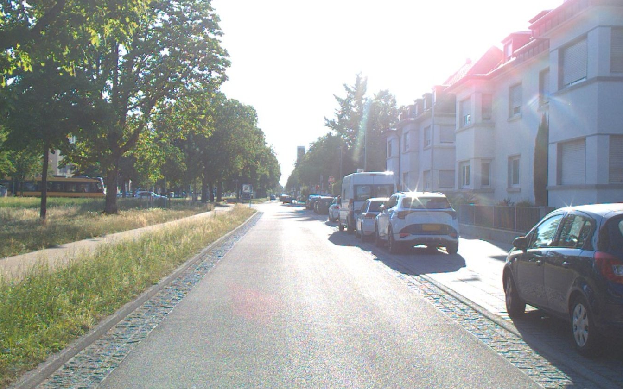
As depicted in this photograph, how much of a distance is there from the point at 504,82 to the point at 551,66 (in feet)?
30.2

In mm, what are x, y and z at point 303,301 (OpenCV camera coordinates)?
(-110, 1478, 10868)

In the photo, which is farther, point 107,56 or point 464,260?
point 107,56

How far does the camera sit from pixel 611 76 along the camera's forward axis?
22.5 metres

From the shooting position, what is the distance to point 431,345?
8008 mm

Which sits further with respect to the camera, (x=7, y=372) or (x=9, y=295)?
(x=9, y=295)

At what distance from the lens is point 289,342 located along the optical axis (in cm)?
796

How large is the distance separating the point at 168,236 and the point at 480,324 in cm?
1194

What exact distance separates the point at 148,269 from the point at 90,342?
18.6 feet

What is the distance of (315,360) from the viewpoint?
6.94 m

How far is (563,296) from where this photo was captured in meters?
8.33

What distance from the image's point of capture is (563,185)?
24.9 metres

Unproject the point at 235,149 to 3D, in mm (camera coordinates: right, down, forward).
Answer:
(-7439, -4194, 73458)

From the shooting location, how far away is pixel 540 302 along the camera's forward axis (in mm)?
9170

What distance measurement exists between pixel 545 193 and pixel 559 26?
19.4 feet

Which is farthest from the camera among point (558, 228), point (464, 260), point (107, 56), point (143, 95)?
point (107, 56)

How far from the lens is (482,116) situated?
36.9 meters

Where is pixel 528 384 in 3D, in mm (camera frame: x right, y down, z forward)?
(1896, 1580, 6551)

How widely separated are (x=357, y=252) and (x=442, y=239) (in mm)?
2363

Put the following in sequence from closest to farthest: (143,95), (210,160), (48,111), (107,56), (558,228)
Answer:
(558,228) < (48,111) < (143,95) < (107,56) < (210,160)

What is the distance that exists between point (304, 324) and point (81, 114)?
1769 cm

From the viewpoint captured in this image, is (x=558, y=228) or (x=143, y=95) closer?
(x=558, y=228)

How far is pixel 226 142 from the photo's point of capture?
74.1 meters
